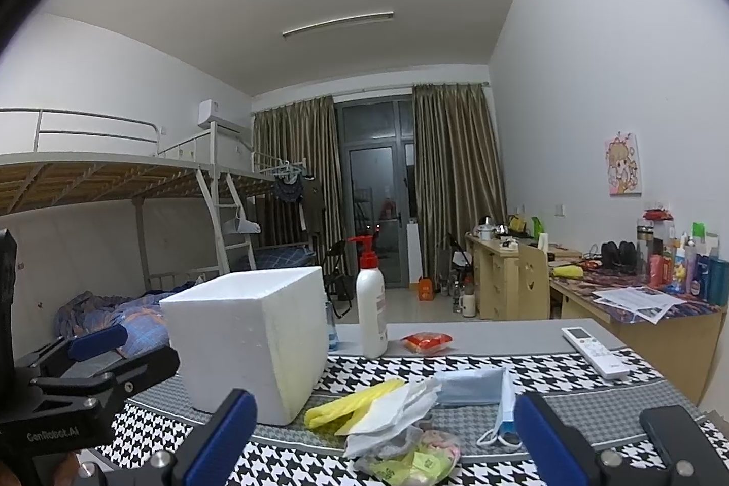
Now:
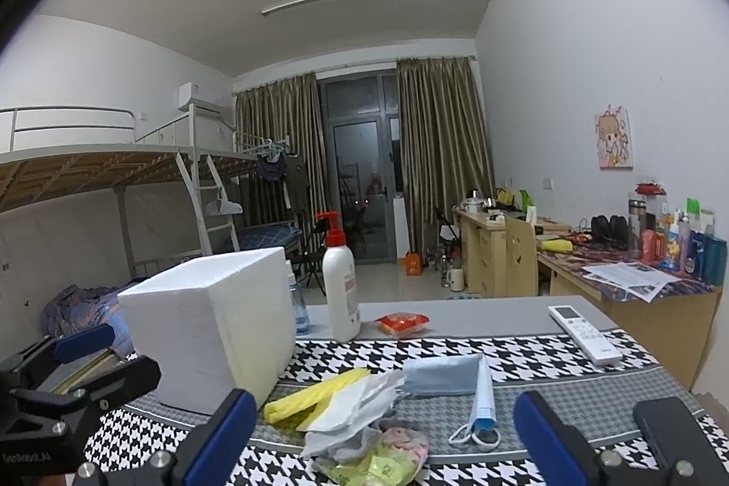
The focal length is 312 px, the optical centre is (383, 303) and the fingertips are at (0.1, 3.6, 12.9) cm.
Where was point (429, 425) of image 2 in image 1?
[458, 431]
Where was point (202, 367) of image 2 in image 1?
[249, 373]
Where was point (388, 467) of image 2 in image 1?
[429, 462]
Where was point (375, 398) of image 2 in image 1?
[417, 401]
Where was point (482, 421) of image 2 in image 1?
[508, 426]
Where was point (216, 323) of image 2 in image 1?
[266, 333]
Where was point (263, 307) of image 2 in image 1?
[306, 321]
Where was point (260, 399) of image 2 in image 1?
[296, 407]
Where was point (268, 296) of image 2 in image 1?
[309, 311]
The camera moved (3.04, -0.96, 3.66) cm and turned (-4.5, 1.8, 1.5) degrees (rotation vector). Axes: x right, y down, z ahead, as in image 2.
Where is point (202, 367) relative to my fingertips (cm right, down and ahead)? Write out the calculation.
Same point in image 1: (249, 373)
Lens distortion: too large to triangulate
Depth by eye ≈ 29.7 cm
Right of the camera ≈ -20.0 cm
Down from the camera ≈ 7.1 cm
From the fingertips = (right, down, depth) − fingertips = (-20.0, 7.1, 29.7) − (0.1, 3.6, 12.9) = (-20.1, 3.5, 16.8) cm
Is that point where the fingertips would close? no
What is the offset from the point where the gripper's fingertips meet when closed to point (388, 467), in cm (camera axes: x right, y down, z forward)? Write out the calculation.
Same point in image 1: (429, 462)
Lens distortion: significant, but it mostly cancels in the depth
Without the rotation = (429, 462) rotated by (4.5, -1.8, -1.5) degrees = (421, 431)
Parallax in y = 431 − 467 = -36 px
Pixels from centre = 431 − 303 = 128 px
Depth = (focal length × move down − pixels from centre × move ahead) / parallax = (312 × (-0.96) − 128 × 3.66) / (-36) = (-299.52 − 468.48) / (-36) = -768 / (-36) = 21.3 cm
Right of the camera ≈ 0.3 cm
Down from the camera ≈ 12.5 cm
From the fingertips = (right, down, depth) − fingertips = (0.3, 12.5, 21.3) − (0.1, 3.6, 12.9) = (0.2, 8.9, 8.4) cm
Is that point where the fingertips would close? no
